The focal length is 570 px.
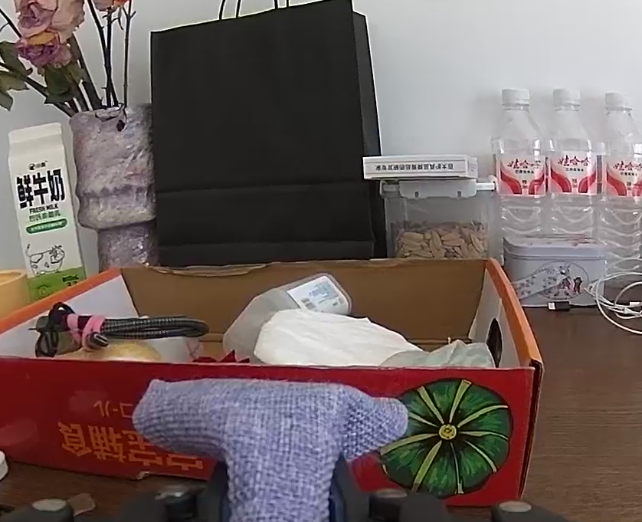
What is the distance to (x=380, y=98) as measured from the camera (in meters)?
0.68

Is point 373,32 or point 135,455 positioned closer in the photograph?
point 135,455

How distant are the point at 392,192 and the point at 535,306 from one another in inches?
7.26

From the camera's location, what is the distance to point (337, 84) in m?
0.57

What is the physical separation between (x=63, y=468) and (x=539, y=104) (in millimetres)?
609

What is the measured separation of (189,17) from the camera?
713 mm

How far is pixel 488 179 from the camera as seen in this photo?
1.848ft

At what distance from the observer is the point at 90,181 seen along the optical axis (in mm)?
652

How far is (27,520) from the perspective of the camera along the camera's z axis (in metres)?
0.07

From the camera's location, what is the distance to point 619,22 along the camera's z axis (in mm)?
589

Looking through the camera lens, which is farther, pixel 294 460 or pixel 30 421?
pixel 30 421

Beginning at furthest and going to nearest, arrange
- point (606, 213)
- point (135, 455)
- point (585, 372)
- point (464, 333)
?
point (606, 213)
point (464, 333)
point (585, 372)
point (135, 455)

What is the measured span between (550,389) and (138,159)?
519 mm

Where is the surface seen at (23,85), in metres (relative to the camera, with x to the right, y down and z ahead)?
(-0.366, -0.232, 0.625)

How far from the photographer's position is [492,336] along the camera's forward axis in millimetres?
357

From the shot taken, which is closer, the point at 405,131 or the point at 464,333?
the point at 464,333

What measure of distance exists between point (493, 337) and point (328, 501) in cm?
26.6

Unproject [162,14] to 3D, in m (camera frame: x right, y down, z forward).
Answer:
(-0.212, -0.349, 0.720)

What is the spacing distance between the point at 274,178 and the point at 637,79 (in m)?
0.46

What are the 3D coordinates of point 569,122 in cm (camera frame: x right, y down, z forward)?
(28.5, -16.5, 60.0)

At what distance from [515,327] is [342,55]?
38.2 cm

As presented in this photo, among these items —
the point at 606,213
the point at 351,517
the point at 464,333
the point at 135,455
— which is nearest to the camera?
the point at 351,517

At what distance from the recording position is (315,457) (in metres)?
0.12
